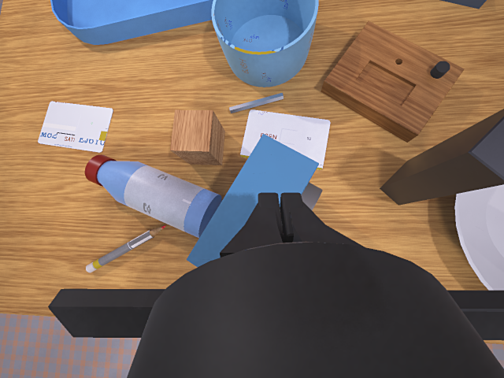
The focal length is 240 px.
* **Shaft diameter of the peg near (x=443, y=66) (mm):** 12 millimeters
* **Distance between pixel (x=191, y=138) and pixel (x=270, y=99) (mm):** 98 millimeters
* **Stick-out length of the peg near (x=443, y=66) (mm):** 9 millimeters
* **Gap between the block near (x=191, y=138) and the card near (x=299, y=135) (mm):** 19 millimeters
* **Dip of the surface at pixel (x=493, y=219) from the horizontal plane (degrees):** 0°
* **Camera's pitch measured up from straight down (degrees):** 11°
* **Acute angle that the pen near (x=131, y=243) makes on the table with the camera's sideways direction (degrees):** 29°
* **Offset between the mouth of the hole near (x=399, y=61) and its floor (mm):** 7 millimeters
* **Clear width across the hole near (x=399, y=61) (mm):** 6 millimeters
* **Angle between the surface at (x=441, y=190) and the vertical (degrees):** 0°
